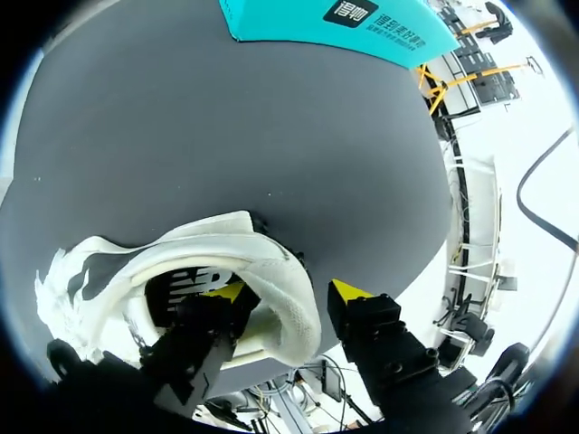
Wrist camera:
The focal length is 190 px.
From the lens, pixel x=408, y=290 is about 1470 millimetres away.
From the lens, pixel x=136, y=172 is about 126 millimetres away.
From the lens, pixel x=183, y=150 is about 143 millimetres away.
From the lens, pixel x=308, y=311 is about 85 millimetres away.
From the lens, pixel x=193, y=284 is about 118 millimetres away.
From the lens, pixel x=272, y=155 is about 174 millimetres away.
